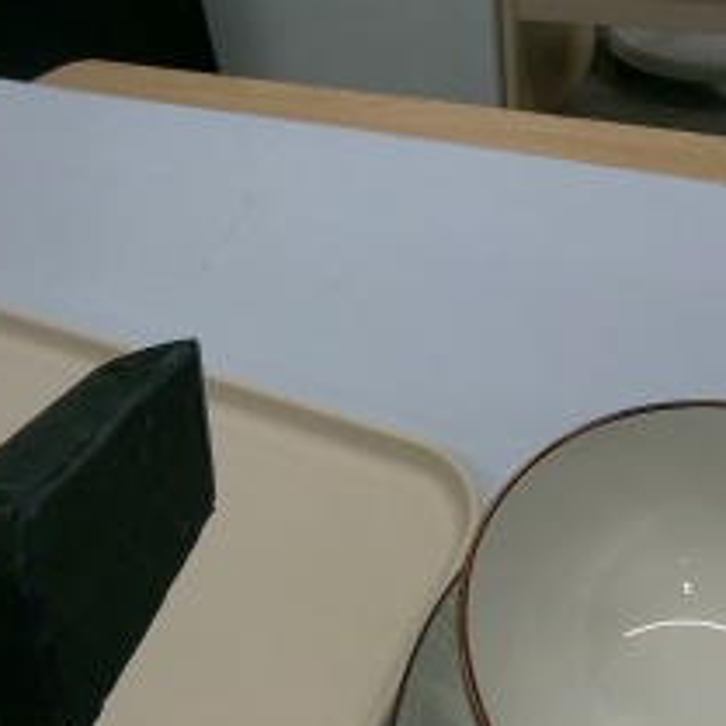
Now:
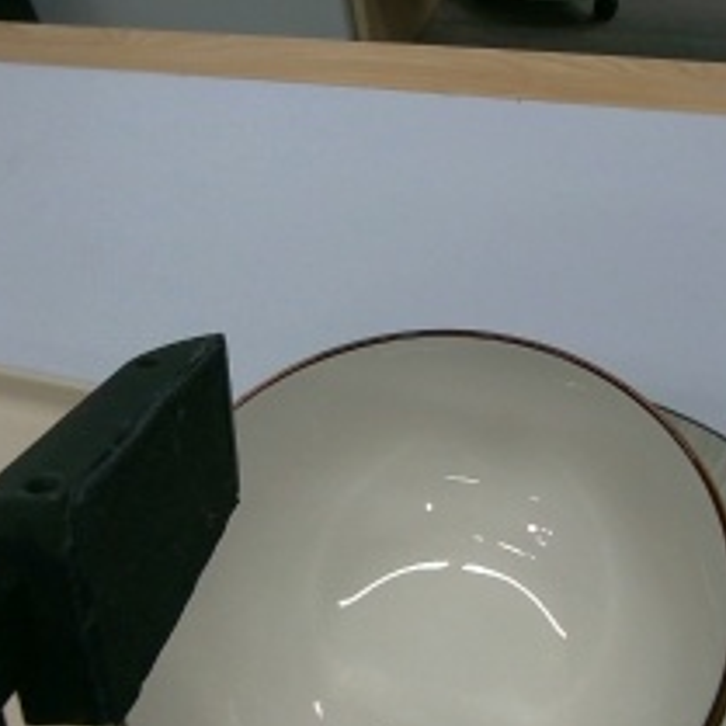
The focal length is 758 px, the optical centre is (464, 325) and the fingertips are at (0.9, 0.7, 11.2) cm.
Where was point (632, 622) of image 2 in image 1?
out of view
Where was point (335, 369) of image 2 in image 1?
[610, 436]
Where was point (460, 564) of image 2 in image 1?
[713, 628]
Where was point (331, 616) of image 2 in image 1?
[595, 666]
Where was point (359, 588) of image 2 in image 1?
[618, 641]
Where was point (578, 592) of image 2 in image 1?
out of view
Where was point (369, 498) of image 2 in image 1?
[629, 562]
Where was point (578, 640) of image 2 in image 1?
out of view
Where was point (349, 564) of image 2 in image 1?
[610, 620]
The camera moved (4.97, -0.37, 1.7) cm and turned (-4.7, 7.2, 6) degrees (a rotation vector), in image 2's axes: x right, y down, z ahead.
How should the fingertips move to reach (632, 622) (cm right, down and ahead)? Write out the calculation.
In image 1: out of view, so can't triangulate
Depth by eye ≈ 17.1 cm
Right of the camera = (x − centre x) × depth / focal length = (632 − 464) × 17.1 / 758 = 3.8 cm
Down from the camera = (y − centre y) × depth / focal length = (622 − 325) × 17.1 / 758 = 6.7 cm
From the fingertips = (right, down, depth) − fingertips = (3.8, 6.7, 17.1) − (0.9, 0.7, 11.2) = (2.9, 6.0, 5.9) cm
Between the fingers? no
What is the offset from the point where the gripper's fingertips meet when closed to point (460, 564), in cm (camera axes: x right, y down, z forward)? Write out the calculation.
In image 1: (713, 628)
Lens distortion: small
Corrected for the turn = (713, 628) rotated by (4.7, -7.2, -6) degrees = (631, 528)
Disparity in x = 631 − 460 = 171 px
Pixels from centre = 631 − 464 = 167 px
Depth = (focal length × move right − pixels from centre × move ahead) / disparity = (758 × 4.97 − 167 × 1.7) / 171 = (3767.26 − 283.9) / 171 = 3483.36 / 171 = 20.4 cm
Right of the camera = (x − centre x) × depth / focal length = (460 − 464) × 20.4 / 758 = -0.1 cm
Down from the camera = (y − centre y) × depth / focal length = (564 − 325) × 20.4 / 758 = 6.4 cm
From the fingertips = (right, down, depth) − fingertips = (-0.1, 6.4, 20.4) − (0.9, 0.7, 11.2) = (-1.0, 5.7, 9.2) cm
Between the fingers? no
